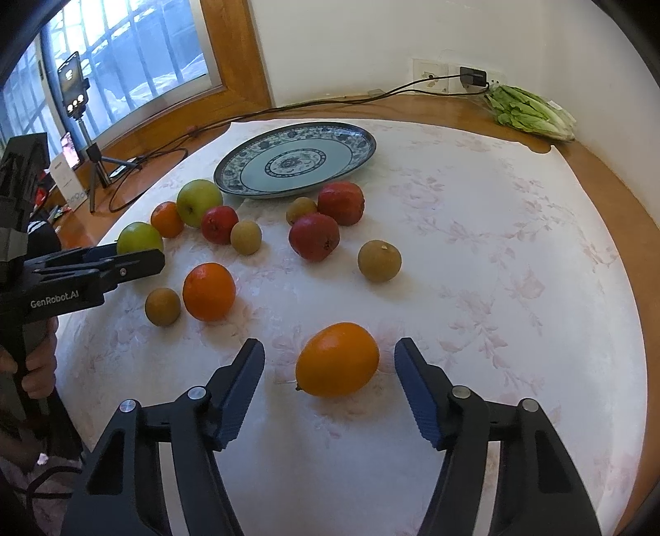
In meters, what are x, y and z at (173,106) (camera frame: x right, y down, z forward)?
(-0.416, -0.450, 0.461)

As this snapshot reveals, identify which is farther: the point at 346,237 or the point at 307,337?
the point at 346,237

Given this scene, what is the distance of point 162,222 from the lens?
0.191 meters

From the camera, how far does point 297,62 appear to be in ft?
1.302

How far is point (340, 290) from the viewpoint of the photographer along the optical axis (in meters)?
0.153

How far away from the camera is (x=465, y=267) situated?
0.150 metres

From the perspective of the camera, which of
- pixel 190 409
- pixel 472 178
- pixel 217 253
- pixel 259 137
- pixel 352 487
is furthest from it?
pixel 259 137

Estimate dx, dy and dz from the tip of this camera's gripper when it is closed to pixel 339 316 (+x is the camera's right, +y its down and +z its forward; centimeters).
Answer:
(0.4, -1.4, 1.4)

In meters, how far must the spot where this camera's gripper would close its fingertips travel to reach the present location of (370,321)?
0.026

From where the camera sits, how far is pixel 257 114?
18.29 inches

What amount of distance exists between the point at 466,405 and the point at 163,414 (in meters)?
0.098

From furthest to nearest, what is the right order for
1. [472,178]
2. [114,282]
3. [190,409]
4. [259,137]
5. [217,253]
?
[259,137] > [472,178] > [217,253] > [114,282] > [190,409]

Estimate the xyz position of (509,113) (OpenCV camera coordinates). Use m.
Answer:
(0.343, -0.315, 0.321)

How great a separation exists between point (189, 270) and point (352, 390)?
154 mm

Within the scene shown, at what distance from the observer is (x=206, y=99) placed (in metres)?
0.423

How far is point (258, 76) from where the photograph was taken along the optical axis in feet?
1.325

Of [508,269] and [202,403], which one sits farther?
[508,269]

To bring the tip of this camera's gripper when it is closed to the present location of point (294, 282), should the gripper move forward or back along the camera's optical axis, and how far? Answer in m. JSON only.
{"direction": "forward", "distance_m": 0.032}

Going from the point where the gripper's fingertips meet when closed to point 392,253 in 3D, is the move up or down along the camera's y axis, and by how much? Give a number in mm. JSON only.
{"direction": "up", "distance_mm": 50}

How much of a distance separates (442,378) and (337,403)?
0.180 feet

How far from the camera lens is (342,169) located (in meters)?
0.229

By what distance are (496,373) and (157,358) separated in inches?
8.10

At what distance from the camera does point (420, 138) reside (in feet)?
0.906

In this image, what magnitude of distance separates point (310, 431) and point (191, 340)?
3.69 inches

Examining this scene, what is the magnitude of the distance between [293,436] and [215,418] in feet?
0.180

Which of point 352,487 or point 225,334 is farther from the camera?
point 225,334

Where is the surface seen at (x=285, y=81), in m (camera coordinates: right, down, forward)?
(-0.099, -0.429, 0.432)
